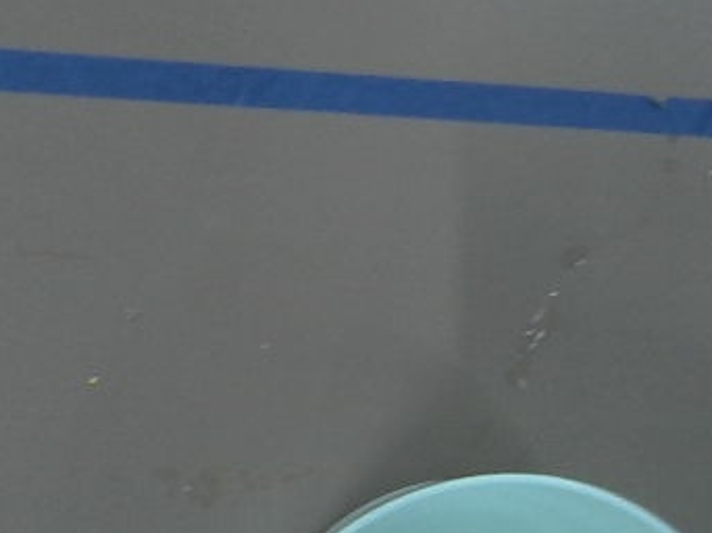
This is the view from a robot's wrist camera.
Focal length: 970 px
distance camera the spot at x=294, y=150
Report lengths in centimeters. Looks like 24.0 cm.
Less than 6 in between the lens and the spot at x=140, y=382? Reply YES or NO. NO
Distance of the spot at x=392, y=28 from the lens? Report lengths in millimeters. I'd say 242 mm.
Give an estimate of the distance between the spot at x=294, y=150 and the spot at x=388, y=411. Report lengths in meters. Best guess: 0.069 m.
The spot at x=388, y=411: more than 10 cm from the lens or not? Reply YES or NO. YES
